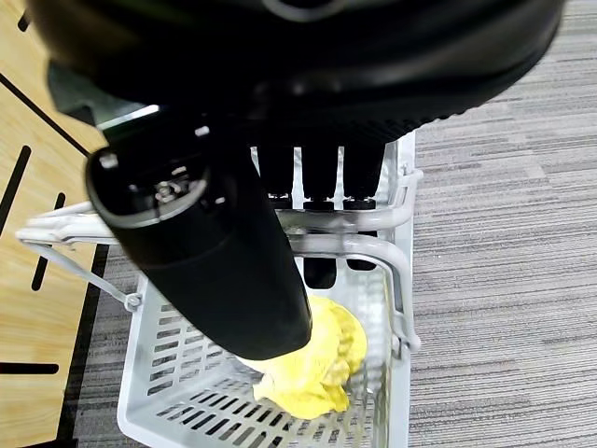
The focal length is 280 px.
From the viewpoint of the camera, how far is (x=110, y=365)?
591mm

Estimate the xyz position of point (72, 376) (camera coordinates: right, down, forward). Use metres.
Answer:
(-0.447, 0.285, 0.556)

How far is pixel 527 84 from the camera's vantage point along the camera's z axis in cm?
86.5

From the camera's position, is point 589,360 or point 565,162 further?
point 565,162

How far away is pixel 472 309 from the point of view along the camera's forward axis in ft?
1.932

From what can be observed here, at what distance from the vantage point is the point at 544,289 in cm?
59.5

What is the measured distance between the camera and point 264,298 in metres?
0.074

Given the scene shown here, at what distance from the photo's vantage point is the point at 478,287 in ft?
1.993

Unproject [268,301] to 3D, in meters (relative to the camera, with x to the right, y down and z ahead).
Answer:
(-0.008, 0.018, 0.075)

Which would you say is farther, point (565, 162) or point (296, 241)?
point (565, 162)

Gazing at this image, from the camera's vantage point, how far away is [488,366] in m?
0.541

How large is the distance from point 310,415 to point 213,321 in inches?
11.73

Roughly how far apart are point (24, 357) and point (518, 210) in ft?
3.393

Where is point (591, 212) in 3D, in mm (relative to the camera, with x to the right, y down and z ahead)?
(704, -50, 664)

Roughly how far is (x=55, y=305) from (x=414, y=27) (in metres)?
0.688

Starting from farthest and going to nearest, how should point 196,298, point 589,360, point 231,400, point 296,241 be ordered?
point 589,360, point 231,400, point 296,241, point 196,298

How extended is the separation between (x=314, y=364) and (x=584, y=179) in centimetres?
85.2

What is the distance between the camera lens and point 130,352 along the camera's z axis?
0.958 ft

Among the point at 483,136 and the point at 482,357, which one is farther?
the point at 483,136

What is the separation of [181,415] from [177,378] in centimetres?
4.2

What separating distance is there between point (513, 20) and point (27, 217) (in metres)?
0.674

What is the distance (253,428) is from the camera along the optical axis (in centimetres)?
28.3

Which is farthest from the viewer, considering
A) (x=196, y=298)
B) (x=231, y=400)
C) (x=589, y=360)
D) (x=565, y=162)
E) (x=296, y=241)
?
(x=565, y=162)
